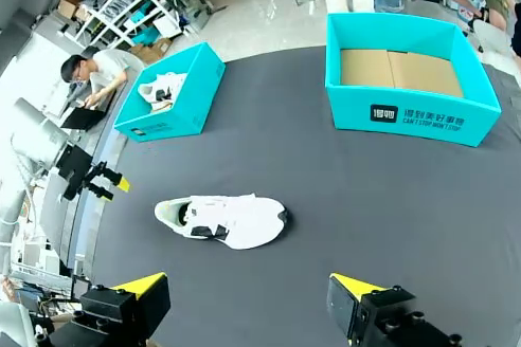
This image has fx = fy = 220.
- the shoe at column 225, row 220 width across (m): 0.10
